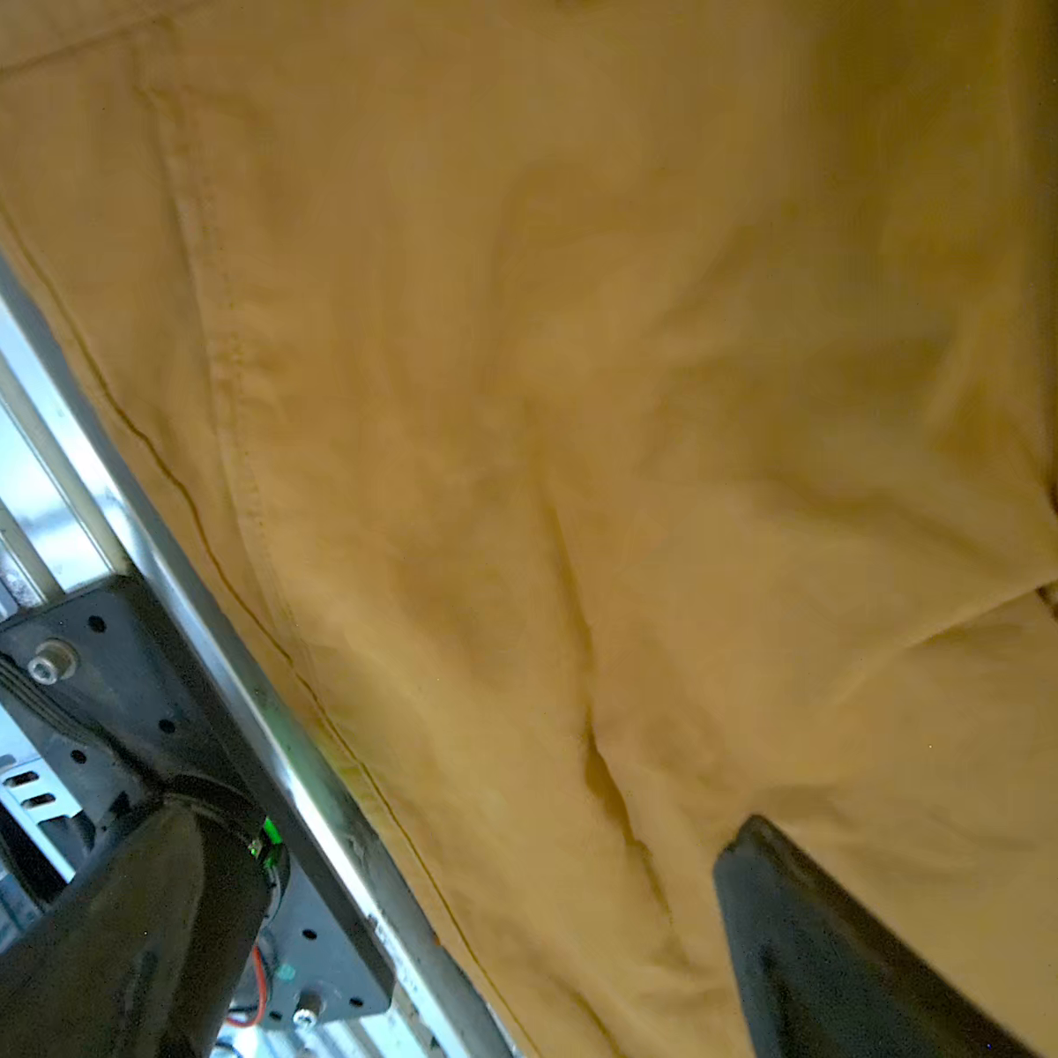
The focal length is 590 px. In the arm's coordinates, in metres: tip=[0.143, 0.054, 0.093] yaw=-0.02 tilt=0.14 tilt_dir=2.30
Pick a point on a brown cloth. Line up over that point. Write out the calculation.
Brown cloth: pixel (686, 380)
Where the gripper would land: (471, 613)
Gap right in the picture ≈ 0.050 m
Gap up in the picture ≈ 0.059 m
Picture right, in the arm's axes = (cos(yaw), sin(yaw)) = (cos(-0.02), sin(-0.02)) = (1.000, -0.020)
Picture up, in the arm's axes = (-sin(yaw), cos(yaw)) = (0.020, 1.000)
Move = gap right × picture right + gap up × picture up = 0.050 × (1.000, -0.020) + 0.059 × (0.020, 1.000) = (0.051, 0.058) m
New position = tip + move = (0.143, 0.054) + (0.051, 0.058) = (0.194, 0.112) m
Distance to move = √(0.051² + 0.058²) = 0.077 m
Lined up before the move (within 0.02 m)? 0.077 ≥ 0.02, so no
